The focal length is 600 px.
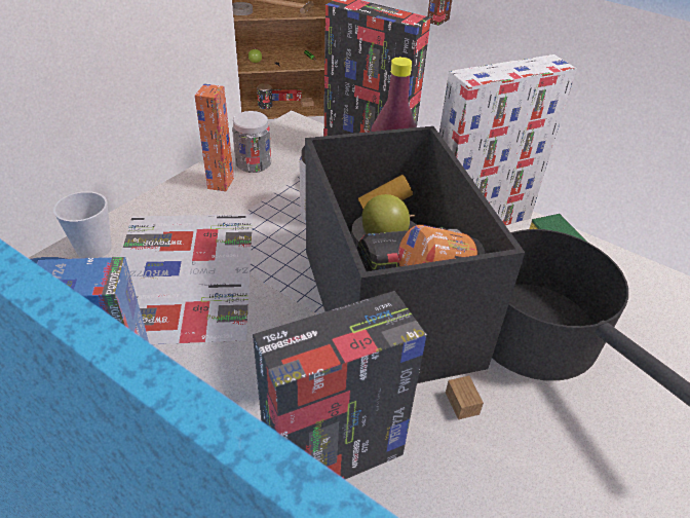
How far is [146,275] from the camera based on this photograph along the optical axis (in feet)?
3.137

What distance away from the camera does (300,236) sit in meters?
1.043

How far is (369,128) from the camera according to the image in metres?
1.163

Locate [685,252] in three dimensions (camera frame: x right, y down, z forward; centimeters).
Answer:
(137.4, -2.7, 236.4)

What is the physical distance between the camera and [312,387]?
0.561 metres

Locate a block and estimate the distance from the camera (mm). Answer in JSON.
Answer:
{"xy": [464, 397], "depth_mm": 771}

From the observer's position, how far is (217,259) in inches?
39.02

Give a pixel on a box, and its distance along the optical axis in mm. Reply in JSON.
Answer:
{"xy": [343, 382], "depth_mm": 577}

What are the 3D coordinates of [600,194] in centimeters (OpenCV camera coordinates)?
(114.6, -28.8, 264.4)

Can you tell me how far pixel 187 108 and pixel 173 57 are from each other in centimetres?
12.6

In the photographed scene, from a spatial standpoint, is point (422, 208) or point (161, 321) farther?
point (422, 208)

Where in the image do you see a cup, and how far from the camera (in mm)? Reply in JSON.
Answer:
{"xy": [87, 230], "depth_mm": 933}

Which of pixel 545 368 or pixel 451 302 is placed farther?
pixel 545 368

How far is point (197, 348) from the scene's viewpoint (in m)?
0.851

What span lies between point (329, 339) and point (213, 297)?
0.397 metres

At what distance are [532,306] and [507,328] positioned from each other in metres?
0.152

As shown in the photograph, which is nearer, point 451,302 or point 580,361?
point 451,302

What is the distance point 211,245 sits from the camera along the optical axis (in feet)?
3.338

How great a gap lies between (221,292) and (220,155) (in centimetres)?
28.0

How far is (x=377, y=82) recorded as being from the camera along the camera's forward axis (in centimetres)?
109.4
